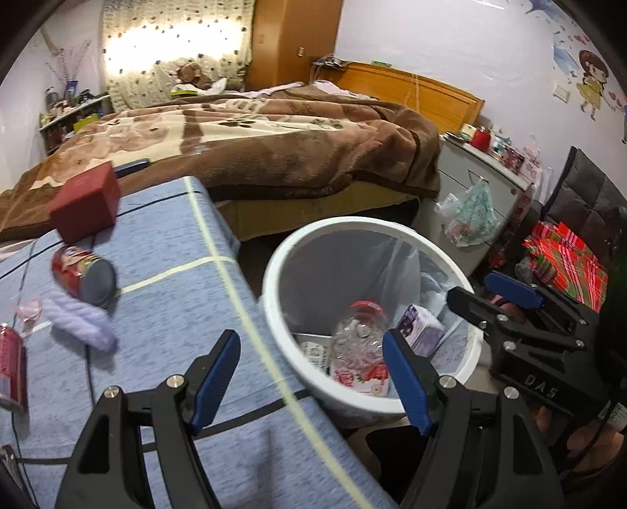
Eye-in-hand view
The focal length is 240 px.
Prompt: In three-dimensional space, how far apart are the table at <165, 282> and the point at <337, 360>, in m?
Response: Close to 0.207 meters.

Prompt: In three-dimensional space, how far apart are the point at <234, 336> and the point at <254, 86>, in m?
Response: Close to 2.493 meters.

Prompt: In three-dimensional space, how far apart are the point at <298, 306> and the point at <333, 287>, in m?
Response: Close to 0.064 meters.

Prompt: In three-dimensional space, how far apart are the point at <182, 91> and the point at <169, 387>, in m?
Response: Close to 2.453 meters.

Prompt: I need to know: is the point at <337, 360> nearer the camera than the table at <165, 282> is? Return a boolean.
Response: false

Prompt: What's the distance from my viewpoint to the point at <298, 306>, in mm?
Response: Estimated at 292 millimeters.

